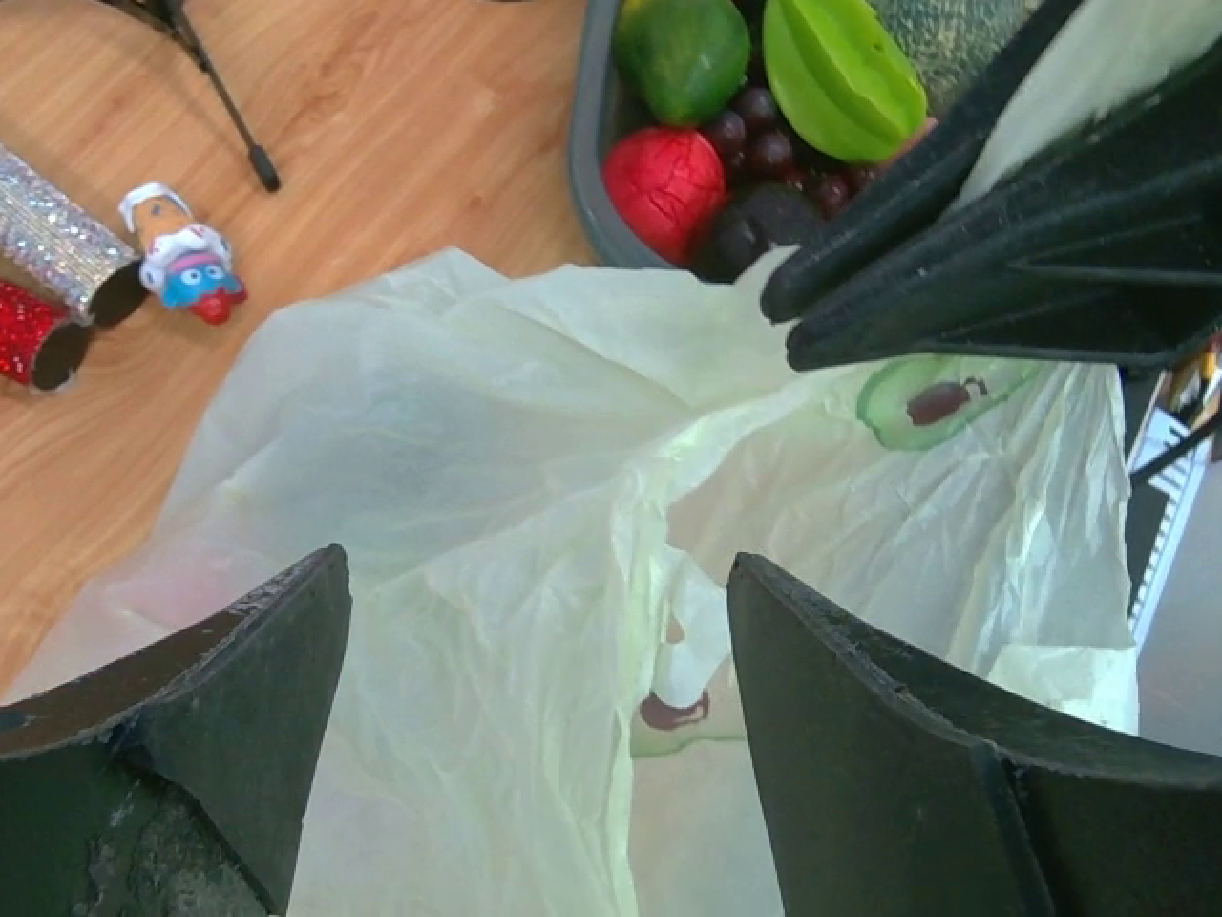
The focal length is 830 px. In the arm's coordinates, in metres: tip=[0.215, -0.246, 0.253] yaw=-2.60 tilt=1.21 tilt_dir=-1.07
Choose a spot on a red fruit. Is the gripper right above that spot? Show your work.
Red fruit: pixel (663, 167)
Where the gripper would land: (479, 666)
Gap right in the image ≈ 0.077 m
Gap up in the image ≈ 0.229 m
Image right, in the arm's axes = (cos(yaw), sin(yaw)) = (cos(-2.60), sin(-2.60)) = (-0.857, -0.516)
Image up, in the arm's axes = (-sin(yaw), cos(yaw)) = (0.516, -0.857)
Move = gap right × image right + gap up × image up = 0.077 × (-0.857, -0.516) + 0.229 × (0.516, -0.857) = (0.052, -0.236) m
New position = tip + move = (0.215, -0.246) + (0.052, -0.236) = (0.267, -0.482) m
Distance to move = √(0.052² + (-0.236)²) = 0.242 m
Lined up (within 0.02 m)? 0.242 ≥ 0.02, so no
